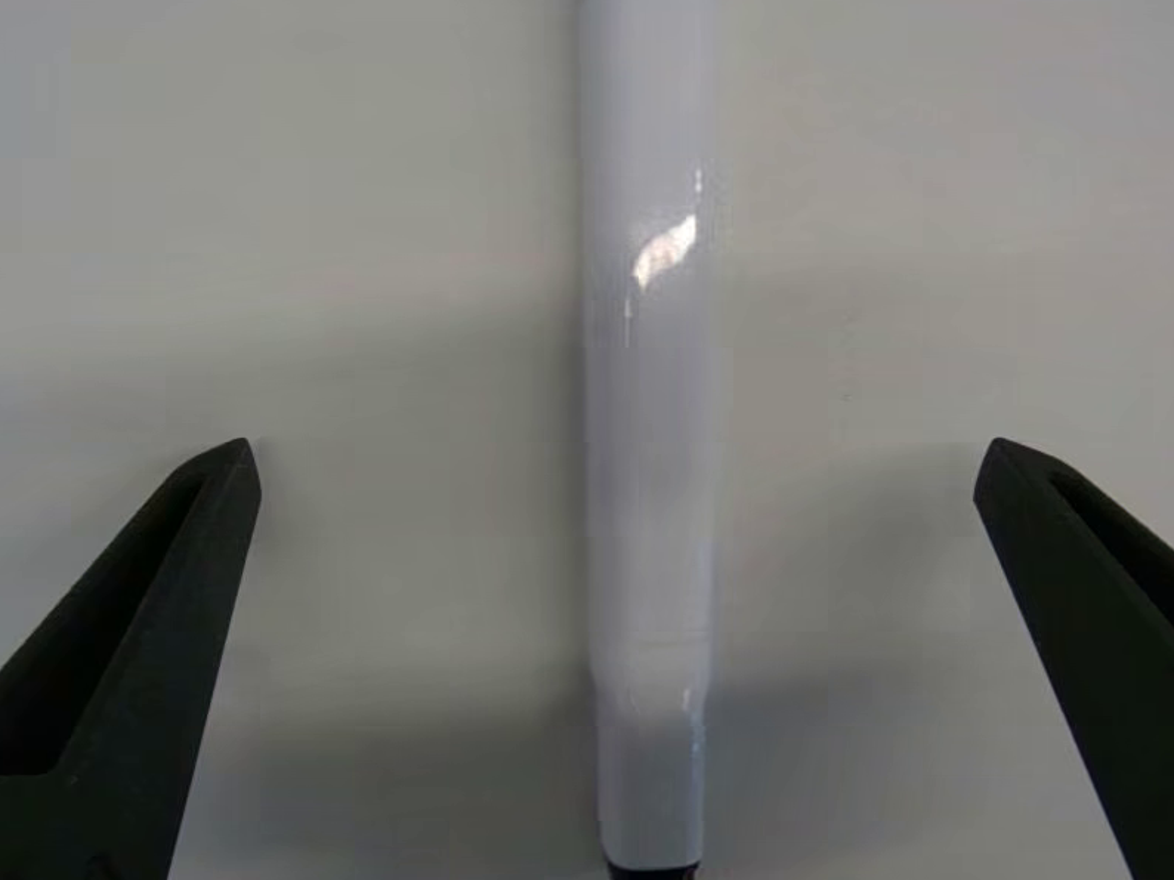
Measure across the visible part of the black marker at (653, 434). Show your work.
True size ~ 1.8 cm
Edge pixels: (584, 434), (714, 434)
Size in pixels = 714 - 584 = 130 px
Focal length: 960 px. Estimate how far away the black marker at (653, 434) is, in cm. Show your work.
Depth = focal length * true size / size in pixels = 960 * 1.8 / 130 = 13.3 cm
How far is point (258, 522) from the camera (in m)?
0.134
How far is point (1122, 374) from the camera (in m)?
0.143
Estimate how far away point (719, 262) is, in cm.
13.5
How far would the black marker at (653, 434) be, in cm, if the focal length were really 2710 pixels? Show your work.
Depth = focal length * true size / size in pixels = 2710 * 1.8 / 130 = 37.5 cm
